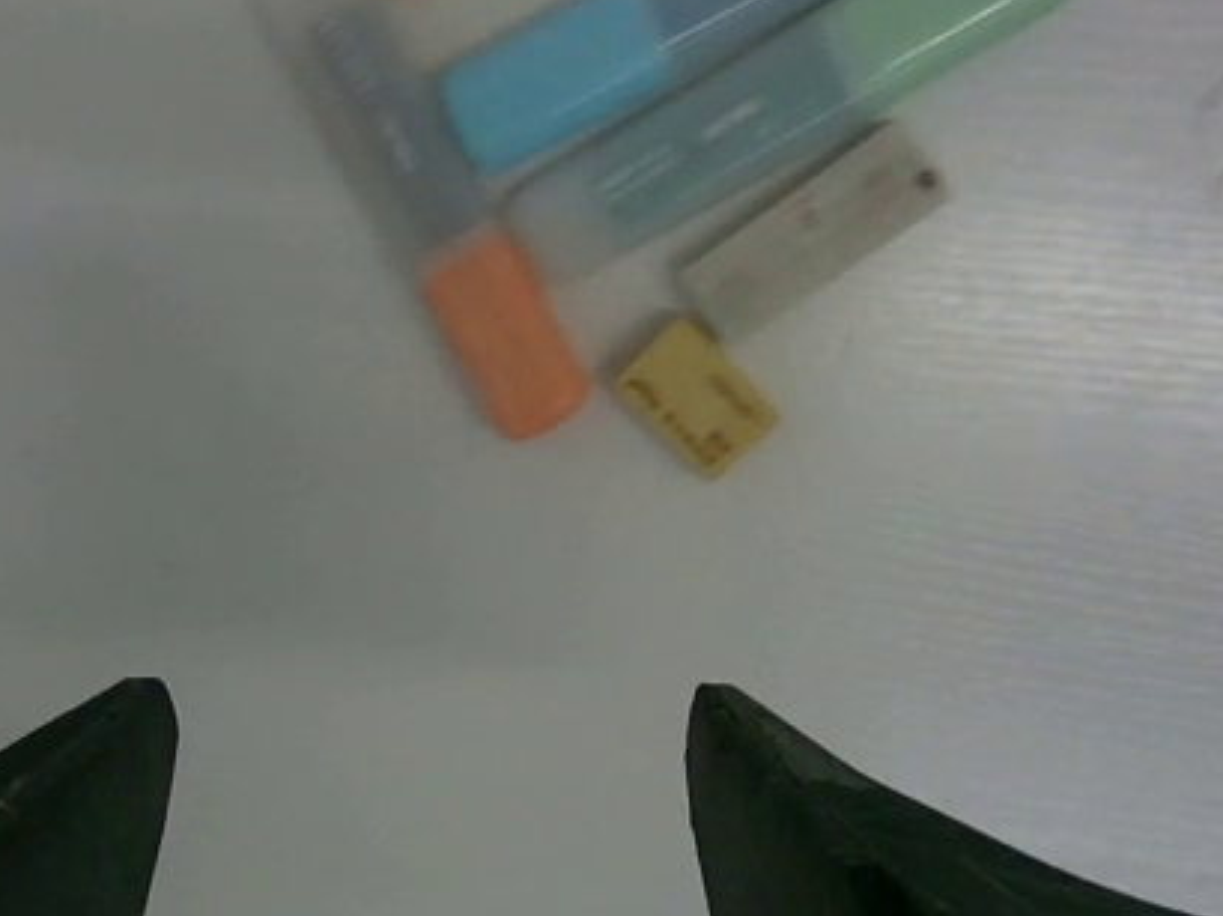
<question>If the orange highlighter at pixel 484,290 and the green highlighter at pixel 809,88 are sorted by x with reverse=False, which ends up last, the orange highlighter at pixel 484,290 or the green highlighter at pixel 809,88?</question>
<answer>the green highlighter</answer>
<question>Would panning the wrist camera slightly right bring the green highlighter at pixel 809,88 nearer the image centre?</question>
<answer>yes</answer>
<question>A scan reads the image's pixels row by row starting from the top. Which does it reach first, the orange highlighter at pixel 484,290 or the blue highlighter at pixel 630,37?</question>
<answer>the blue highlighter</answer>
